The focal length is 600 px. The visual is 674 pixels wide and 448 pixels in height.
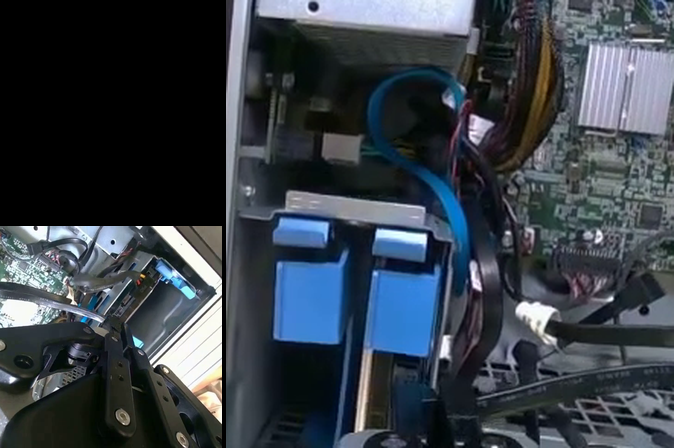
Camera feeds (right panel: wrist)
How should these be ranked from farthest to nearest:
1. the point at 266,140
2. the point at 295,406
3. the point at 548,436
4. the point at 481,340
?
1. the point at 295,406
2. the point at 548,436
3. the point at 481,340
4. the point at 266,140

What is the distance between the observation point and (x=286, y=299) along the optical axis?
188 millimetres

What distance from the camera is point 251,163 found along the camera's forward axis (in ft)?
0.625

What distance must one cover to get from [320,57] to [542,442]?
0.596 ft

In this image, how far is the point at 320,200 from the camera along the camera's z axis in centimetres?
18.5

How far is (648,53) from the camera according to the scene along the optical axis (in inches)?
12.10

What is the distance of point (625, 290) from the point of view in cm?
30.8

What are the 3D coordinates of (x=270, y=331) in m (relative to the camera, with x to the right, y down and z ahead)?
(-0.074, 0.045, 0.244)

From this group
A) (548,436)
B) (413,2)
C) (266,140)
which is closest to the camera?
(413,2)

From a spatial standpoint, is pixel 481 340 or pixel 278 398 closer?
pixel 481 340

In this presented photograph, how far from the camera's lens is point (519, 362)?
0.905ft

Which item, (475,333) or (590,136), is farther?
(590,136)

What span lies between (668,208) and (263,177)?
0.217 m

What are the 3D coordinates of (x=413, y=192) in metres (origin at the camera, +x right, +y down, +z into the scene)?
(-0.015, -0.012, 0.240)

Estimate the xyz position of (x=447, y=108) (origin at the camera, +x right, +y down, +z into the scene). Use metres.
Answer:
(-0.001, -0.048, 0.251)

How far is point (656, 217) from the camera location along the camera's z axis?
1.067ft

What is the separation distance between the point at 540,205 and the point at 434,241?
0.466 feet

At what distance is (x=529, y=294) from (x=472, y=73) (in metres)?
0.121

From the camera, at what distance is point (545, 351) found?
32.8cm

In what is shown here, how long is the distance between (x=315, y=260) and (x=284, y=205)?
0.023m

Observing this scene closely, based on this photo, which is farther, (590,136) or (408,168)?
(590,136)

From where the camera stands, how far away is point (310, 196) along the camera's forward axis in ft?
0.605

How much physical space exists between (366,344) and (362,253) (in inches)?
1.19
